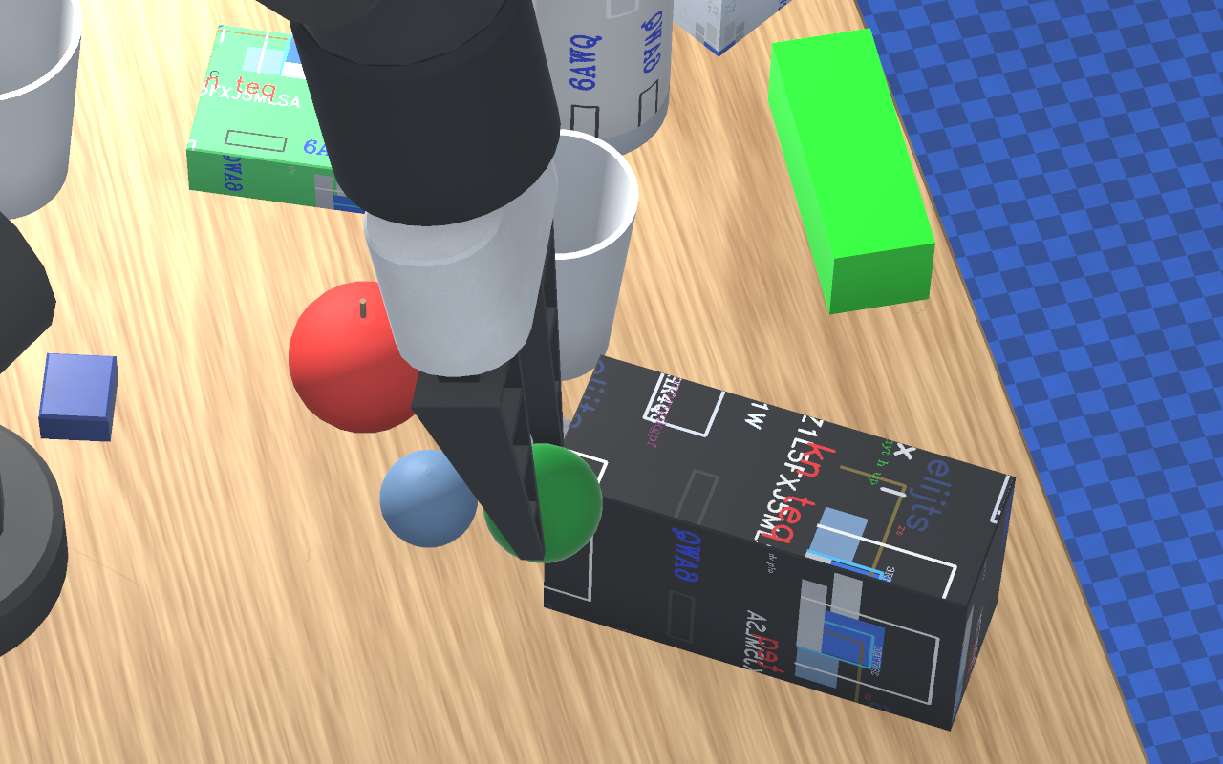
[request] Is the spot at pixel (x=933, y=185) farther from the camera than the block at (x=78, y=397)?
[reply] yep
[request] Is the gap between the camera and the spot at pixel (x=15, y=174) smaller than 10 feet?
[reply] yep
[request] what depth is the spot at pixel (x=765, y=275) at
Report lengths in feet. A rough figure will do.
[reply] Close to 7 feet.
